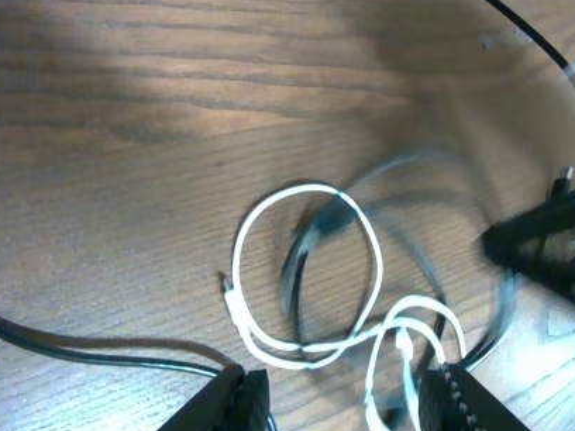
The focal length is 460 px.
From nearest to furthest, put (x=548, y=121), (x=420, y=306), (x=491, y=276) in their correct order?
(x=420, y=306)
(x=491, y=276)
(x=548, y=121)

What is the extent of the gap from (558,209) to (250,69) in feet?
0.610

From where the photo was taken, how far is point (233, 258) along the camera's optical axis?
25.4 centimetres

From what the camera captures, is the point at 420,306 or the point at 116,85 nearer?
the point at 116,85

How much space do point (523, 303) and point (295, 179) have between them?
0.226m

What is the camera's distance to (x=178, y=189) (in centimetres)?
24.7

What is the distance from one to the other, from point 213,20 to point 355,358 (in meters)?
0.217

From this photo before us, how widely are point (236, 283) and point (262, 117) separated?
98mm

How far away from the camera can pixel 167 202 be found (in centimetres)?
24.3

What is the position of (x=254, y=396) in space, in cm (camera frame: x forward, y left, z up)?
(9.5, 0.7, -3.8)

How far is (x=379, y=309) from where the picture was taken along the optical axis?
29.1 centimetres

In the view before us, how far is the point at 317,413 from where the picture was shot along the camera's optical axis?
26.1cm

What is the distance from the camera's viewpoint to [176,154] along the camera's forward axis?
0.819 ft

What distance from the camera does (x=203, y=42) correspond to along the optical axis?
0.266 metres

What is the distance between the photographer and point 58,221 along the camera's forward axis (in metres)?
0.220

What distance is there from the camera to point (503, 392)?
0.331m

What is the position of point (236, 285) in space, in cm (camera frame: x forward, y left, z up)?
(25.2, 2.7, -3.8)

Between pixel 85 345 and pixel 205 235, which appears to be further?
pixel 205 235

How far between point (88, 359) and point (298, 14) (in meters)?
0.232

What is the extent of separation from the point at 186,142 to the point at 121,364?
0.115m

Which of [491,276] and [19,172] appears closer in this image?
[19,172]

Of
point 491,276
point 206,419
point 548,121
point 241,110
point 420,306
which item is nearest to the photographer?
point 206,419

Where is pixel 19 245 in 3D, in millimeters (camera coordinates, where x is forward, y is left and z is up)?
(213, 115, -13)
